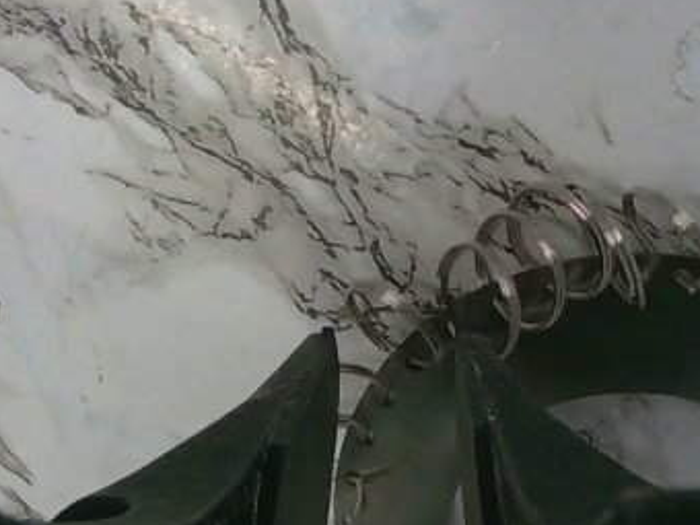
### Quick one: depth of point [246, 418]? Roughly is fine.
11cm.

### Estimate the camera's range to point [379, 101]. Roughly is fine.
15cm.

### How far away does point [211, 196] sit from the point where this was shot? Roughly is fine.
17cm.

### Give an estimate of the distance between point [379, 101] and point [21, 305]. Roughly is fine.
11cm.

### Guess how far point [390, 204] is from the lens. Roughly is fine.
16cm.

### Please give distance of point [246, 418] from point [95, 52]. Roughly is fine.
10cm.

